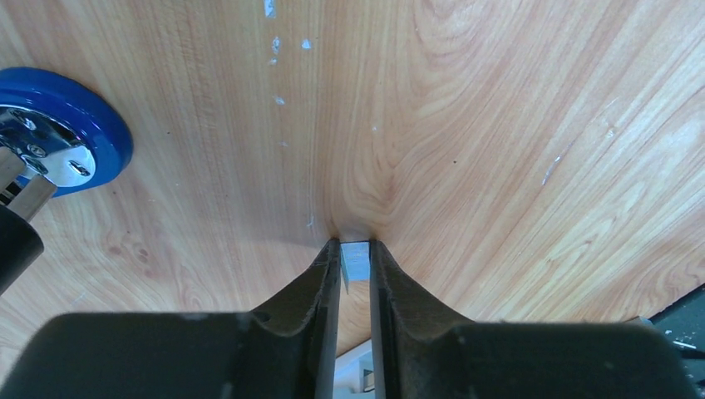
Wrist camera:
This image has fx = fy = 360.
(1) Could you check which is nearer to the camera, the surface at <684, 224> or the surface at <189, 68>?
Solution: The surface at <189, 68>.
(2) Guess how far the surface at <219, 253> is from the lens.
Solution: Maybe 153 millimeters.
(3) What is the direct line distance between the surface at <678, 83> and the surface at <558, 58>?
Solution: Straight line: 38 millimeters.
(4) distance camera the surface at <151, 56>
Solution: Around 91 millimeters.
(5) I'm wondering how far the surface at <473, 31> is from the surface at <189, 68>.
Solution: About 73 millimeters, straight-line.
